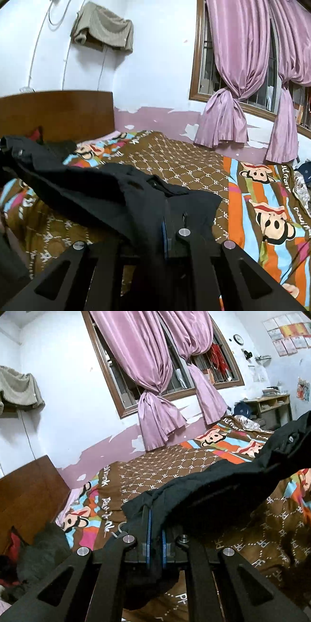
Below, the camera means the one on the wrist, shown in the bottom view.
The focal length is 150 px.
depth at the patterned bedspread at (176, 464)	0.92 m
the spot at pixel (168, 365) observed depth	1.26 m
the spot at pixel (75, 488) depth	1.40 m
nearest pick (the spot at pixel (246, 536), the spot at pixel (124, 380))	the spot at pixel (246, 536)
